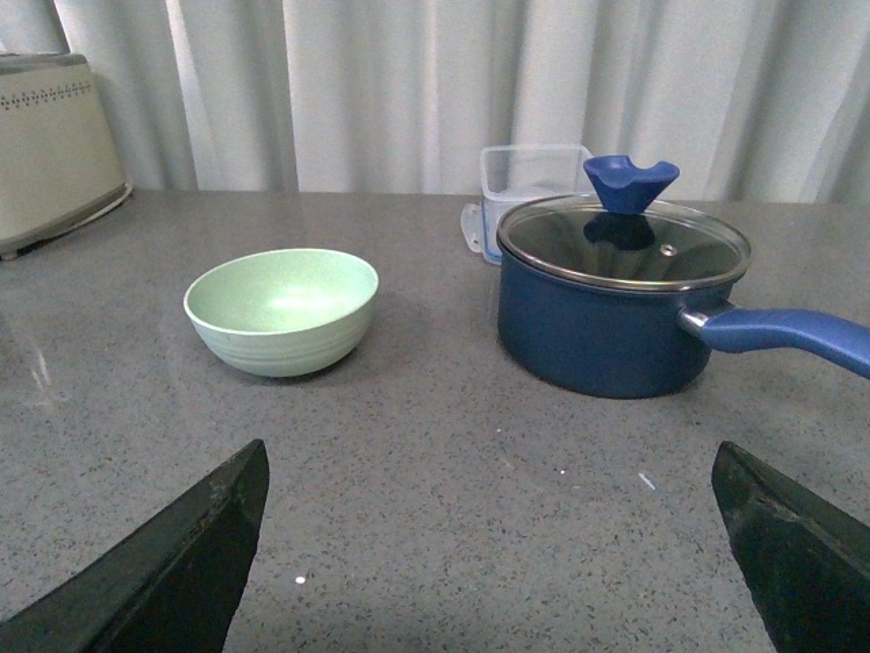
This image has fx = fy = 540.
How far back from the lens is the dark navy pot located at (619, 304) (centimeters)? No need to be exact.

32 cm

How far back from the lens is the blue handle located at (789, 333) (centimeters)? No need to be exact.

27 cm

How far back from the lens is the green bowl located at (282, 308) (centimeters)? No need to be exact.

44 cm

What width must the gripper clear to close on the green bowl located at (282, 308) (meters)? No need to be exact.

0.12 m

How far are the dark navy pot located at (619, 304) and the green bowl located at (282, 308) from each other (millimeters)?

262 mm

